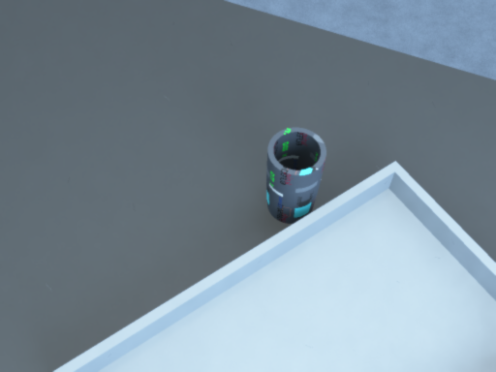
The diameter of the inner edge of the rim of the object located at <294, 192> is 27 millimeters.
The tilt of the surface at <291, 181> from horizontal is 90 degrees.
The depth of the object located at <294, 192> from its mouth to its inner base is 57 millimeters.
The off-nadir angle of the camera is 33 degrees.
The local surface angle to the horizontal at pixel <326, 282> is 0 degrees.
